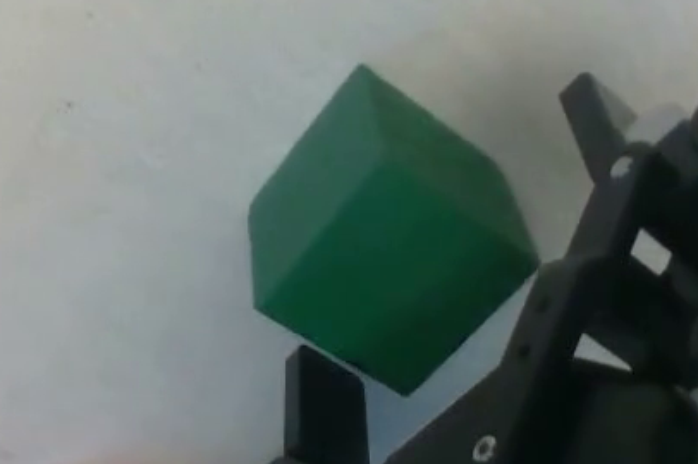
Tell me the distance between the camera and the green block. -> Roughly 23.3 cm from the viewpoint.
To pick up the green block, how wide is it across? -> 6.5 cm wide.
